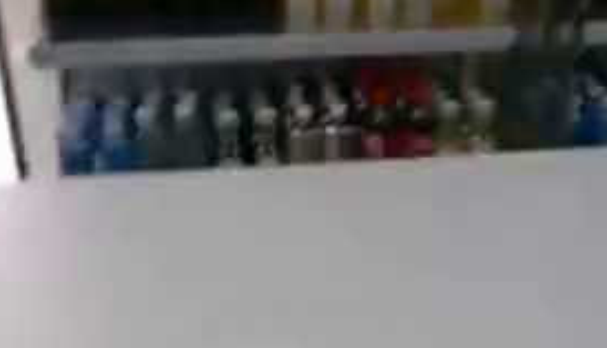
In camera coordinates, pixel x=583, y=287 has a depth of 0.454 metres.
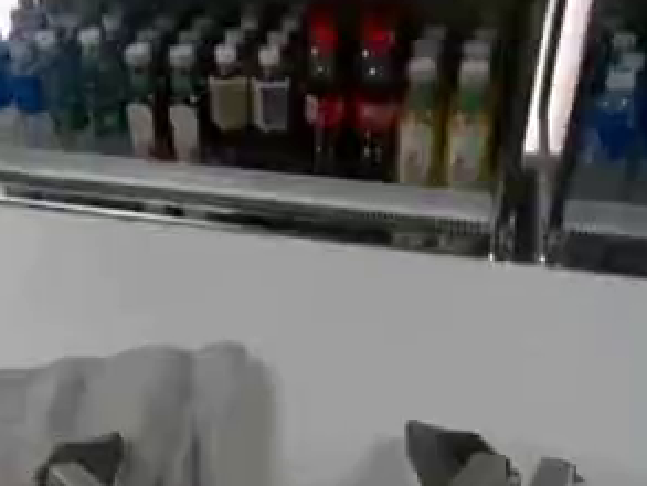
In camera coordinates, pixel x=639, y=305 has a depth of 0.280 metres.
